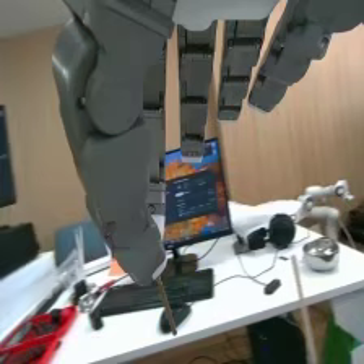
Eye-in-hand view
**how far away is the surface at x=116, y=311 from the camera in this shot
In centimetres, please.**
78

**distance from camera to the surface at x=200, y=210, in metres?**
0.97

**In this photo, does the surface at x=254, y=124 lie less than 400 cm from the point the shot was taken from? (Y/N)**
Y

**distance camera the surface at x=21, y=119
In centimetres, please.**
258

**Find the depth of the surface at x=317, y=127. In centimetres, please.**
257

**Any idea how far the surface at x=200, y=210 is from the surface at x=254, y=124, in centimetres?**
176

